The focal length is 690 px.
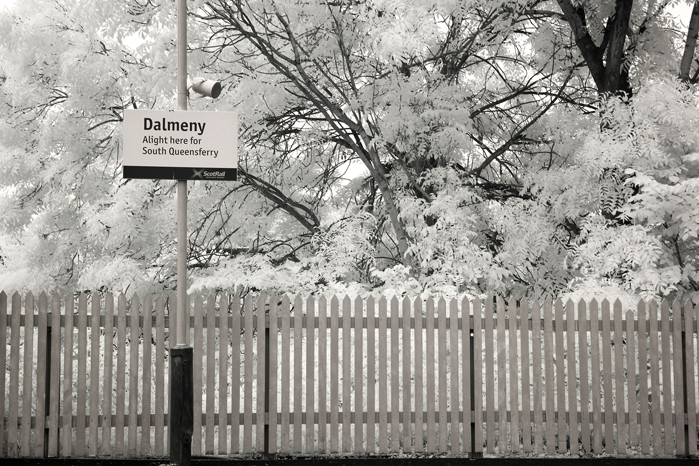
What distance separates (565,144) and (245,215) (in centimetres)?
584

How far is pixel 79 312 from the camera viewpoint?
7.63 metres

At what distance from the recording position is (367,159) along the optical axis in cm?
1279

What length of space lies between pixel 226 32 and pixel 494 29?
4.90 metres

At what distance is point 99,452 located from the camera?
7578 millimetres

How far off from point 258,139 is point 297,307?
5.46 metres

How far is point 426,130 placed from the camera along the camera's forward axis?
10875 millimetres

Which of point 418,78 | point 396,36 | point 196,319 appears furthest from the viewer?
point 418,78

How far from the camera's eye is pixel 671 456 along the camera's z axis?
25.7 feet

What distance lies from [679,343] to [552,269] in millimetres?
4083

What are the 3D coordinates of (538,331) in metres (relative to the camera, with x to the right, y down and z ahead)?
(2.12, 1.10, 7.72)

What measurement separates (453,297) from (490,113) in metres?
6.63

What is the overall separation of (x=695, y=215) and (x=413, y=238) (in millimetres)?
4300

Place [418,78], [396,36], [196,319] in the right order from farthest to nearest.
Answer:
1. [418,78]
2. [396,36]
3. [196,319]

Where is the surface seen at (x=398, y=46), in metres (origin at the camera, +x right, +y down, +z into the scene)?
(0.65, -2.51, 9.26)

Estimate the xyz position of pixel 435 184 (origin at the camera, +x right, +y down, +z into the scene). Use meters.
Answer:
(1.41, -0.80, 11.38)

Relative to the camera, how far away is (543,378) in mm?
9188

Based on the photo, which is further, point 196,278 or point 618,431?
point 196,278

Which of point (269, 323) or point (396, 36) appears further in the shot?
point (396, 36)

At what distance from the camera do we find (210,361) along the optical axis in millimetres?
7441

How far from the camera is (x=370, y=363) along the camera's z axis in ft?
25.1

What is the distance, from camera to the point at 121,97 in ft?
42.1

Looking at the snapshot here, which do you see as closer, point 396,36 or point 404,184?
point 396,36
